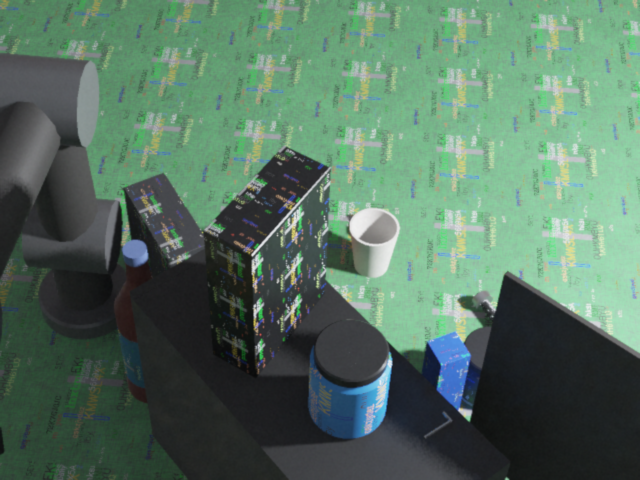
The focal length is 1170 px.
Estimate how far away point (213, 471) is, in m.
1.474
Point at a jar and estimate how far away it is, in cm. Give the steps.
Pixel: (349, 379)
Edges: (346, 438), (352, 320)
Apparent size = sqrt((352 - 346)^2 + (438 - 320)^2) = 118 px
True size ≈ 13.2 cm
Depth = focal length * true size / apparent size = 1170 * 13.2 / 118 = 130.9 cm
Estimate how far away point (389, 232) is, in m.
1.818
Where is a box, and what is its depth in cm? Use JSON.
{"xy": [267, 259], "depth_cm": 119.8}
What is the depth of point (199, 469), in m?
1.525
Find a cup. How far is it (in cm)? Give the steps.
Pixel: (374, 233)
Edges: (374, 208), (374, 277)
Apparent size = 277 - 208 = 69 px
True size ≈ 10.8 cm
Depth = focal length * true size / apparent size = 1170 * 10.8 / 69 = 183.1 cm
